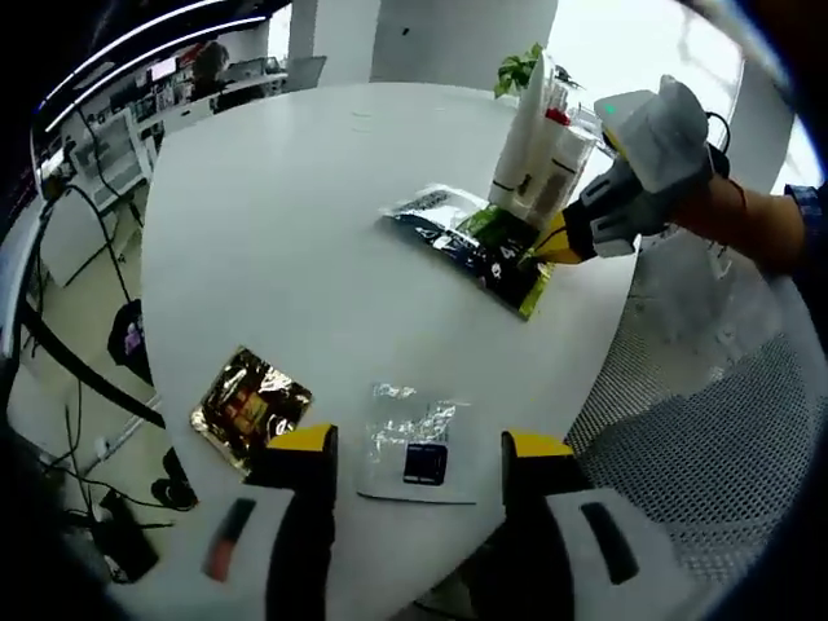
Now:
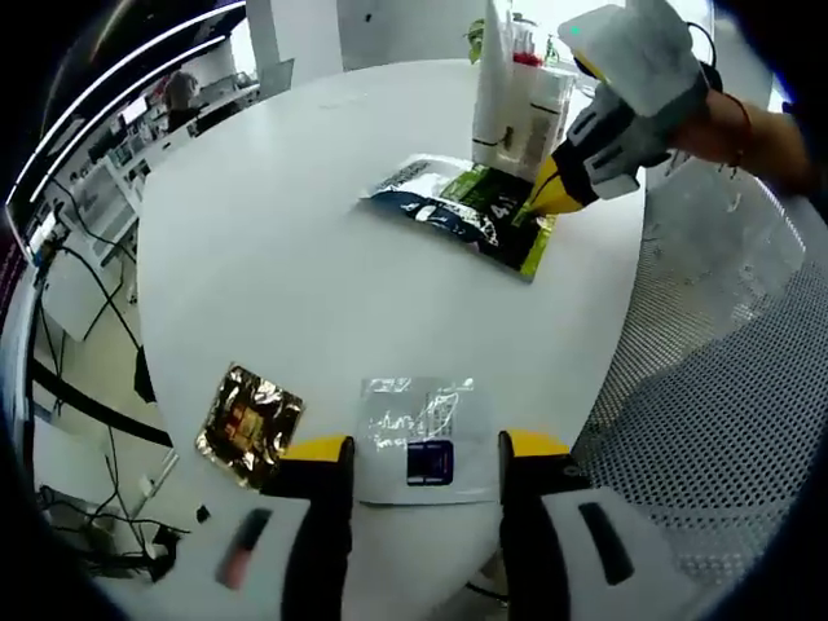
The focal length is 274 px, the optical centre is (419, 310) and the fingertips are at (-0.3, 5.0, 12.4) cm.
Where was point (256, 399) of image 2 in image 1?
[263, 385]
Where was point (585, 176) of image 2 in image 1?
[589, 235]
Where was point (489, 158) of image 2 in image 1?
[504, 201]
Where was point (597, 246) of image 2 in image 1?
[587, 296]
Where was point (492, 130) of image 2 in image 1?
[512, 175]
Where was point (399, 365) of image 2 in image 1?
[401, 374]
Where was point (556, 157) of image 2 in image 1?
[566, 213]
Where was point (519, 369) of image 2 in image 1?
[508, 393]
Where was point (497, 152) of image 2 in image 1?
[513, 196]
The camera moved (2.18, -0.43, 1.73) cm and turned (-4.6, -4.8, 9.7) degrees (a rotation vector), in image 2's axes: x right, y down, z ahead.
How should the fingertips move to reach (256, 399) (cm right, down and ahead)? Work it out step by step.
Same point in image 1: (263, 385)
Lens distortion: too large to triangulate
Estimated depth ≈ 13.2 cm
Right of the camera ≈ -9.4 cm
Down from the camera ≈ 5.2 cm
Offset = (right, down, depth) - fingertips = (-9.4, 5.2, 13.2) - (-0.3, 5.0, 12.4) = (-9.1, 0.2, 0.8) cm
Between the fingers? no
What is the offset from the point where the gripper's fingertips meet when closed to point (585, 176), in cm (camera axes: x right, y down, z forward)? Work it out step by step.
Same point in image 1: (589, 235)
Lens distortion: too large to triangulate
Estimated depth ≈ 14.5 cm
Right of the camera ≈ 11.3 cm
Down from the camera ≈ -9.1 cm
Offset = (right, down, depth) - fingertips = (11.3, -9.1, 14.5) - (-0.3, 5.0, 12.4) = (11.6, -14.1, 2.1) cm
Between the fingers? no
